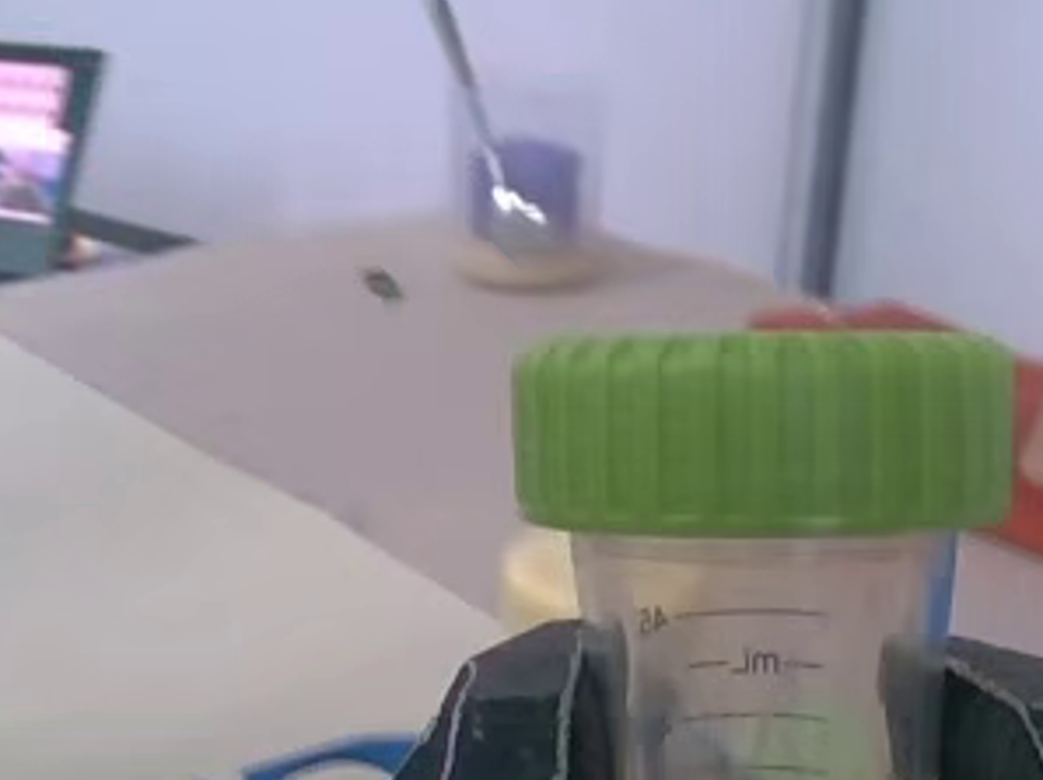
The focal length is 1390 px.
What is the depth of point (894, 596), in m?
0.086
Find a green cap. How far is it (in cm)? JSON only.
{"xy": [796, 431], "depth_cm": 8.0}
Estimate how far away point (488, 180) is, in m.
0.794
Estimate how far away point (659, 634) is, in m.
0.086
